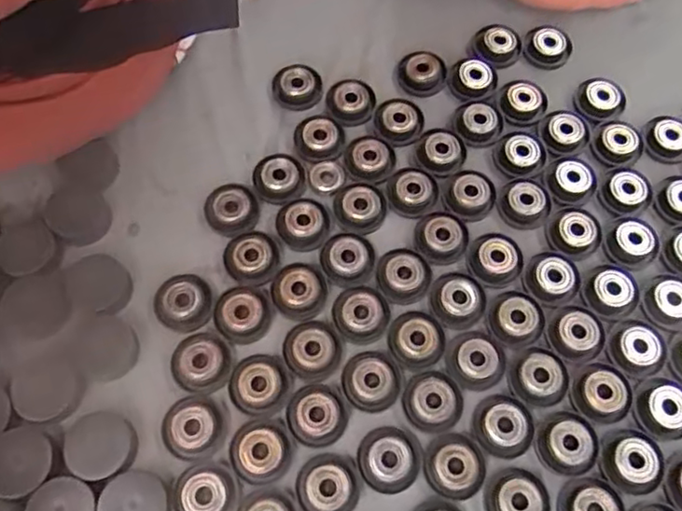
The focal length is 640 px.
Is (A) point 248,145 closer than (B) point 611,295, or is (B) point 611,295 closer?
(B) point 611,295

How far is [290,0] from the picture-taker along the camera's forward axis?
449mm

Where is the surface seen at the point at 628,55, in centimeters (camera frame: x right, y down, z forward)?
(19.9, -13.9, 44.0)

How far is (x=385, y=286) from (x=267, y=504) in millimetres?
131

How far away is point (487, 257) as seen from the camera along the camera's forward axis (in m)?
0.375

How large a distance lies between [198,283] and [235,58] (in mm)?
165

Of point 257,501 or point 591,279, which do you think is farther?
point 591,279

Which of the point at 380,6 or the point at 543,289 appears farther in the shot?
the point at 380,6

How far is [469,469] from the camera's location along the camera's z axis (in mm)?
328

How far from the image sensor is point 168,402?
348mm

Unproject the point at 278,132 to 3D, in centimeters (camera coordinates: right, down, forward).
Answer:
(-4.0, -7.9, 41.2)

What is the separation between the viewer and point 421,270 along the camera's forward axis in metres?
0.371

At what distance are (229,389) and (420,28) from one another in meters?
0.272

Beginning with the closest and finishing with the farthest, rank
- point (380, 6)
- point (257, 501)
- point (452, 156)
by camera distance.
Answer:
point (257, 501) < point (452, 156) < point (380, 6)

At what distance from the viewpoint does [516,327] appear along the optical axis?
0.356m

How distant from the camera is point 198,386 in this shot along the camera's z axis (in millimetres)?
348

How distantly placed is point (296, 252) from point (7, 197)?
0.179 m

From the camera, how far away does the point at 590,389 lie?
345 millimetres

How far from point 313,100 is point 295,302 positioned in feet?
0.463

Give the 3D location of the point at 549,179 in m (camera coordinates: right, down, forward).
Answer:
(0.129, -0.047, 0.396)

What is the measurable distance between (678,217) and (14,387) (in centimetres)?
38.8

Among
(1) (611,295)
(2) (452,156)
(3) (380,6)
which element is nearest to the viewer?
(1) (611,295)

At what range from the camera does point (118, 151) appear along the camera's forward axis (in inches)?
15.89
